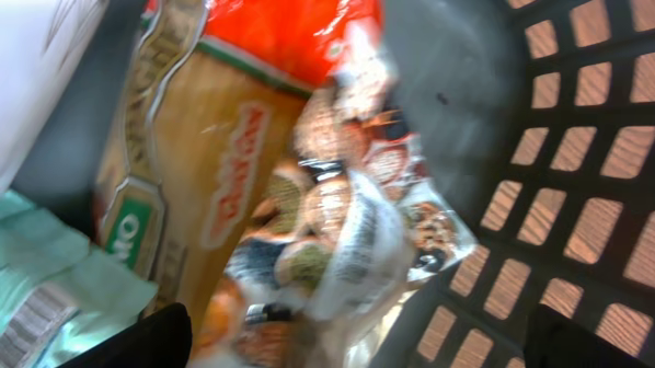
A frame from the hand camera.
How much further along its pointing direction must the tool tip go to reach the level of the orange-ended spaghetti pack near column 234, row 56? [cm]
4.5 cm.
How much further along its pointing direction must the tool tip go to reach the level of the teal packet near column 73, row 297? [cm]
1.1 cm.
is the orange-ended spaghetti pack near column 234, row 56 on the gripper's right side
No.
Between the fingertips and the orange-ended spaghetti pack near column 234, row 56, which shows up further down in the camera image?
The fingertips.
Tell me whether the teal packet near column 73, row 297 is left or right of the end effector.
Left.
